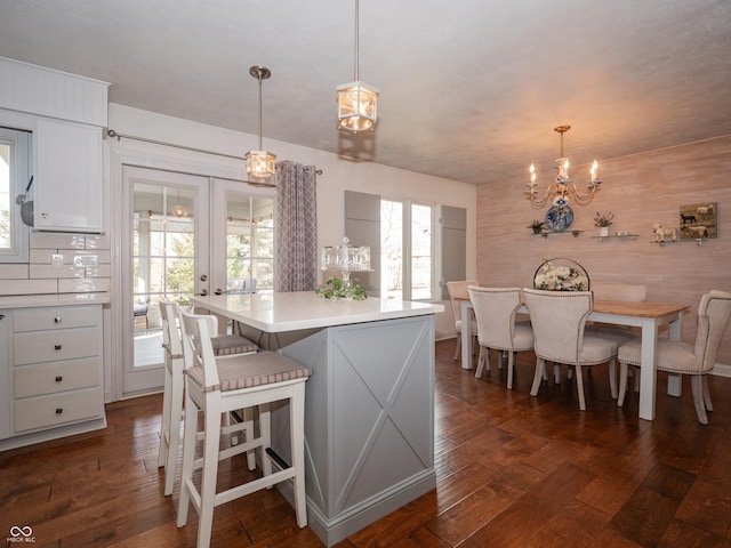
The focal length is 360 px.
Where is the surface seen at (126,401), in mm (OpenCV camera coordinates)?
(-2063, 1098, 3107)

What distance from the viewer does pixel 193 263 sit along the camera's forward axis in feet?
11.4

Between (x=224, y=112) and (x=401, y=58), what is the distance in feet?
5.59

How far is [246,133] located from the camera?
368 centimetres

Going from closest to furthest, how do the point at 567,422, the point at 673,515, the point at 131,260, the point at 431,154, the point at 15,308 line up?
the point at 673,515 < the point at 15,308 < the point at 567,422 < the point at 131,260 < the point at 431,154

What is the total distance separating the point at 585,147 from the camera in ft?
13.4

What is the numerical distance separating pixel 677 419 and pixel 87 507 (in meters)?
3.80

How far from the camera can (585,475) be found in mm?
1997

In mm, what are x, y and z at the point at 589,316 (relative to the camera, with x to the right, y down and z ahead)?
(1890, 361, 3035)

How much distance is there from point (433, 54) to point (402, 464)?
7.97 ft

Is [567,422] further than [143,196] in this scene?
No

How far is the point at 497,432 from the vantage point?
252cm

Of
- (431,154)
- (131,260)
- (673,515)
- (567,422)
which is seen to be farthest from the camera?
(431,154)

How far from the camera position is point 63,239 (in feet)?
9.11

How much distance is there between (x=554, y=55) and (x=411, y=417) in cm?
240

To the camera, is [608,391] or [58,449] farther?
[608,391]

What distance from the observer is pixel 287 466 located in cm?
186

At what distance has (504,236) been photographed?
5.68 m

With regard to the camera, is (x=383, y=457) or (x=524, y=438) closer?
(x=383, y=457)

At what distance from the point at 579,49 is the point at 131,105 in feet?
11.2

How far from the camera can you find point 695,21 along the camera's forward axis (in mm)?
1979

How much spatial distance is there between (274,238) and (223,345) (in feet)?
6.49

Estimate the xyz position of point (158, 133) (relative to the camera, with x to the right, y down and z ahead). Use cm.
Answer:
(-185, -126, 321)
